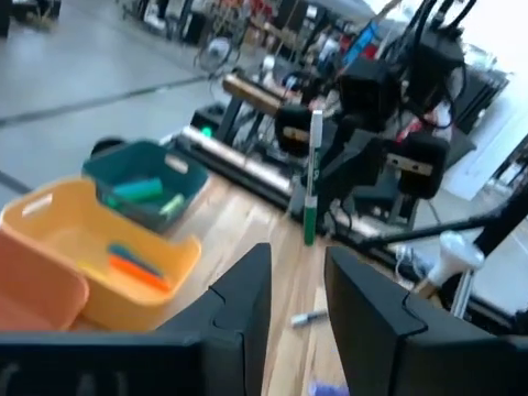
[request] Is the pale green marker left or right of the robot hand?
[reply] right
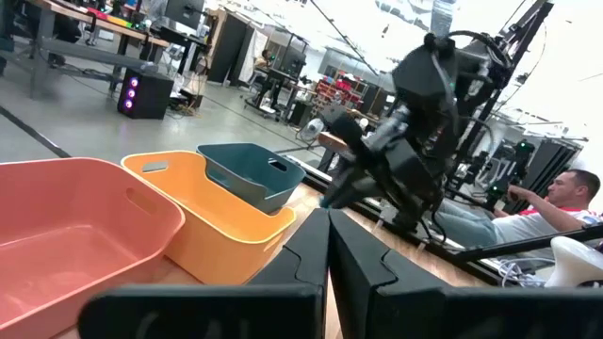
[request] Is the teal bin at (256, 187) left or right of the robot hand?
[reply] left
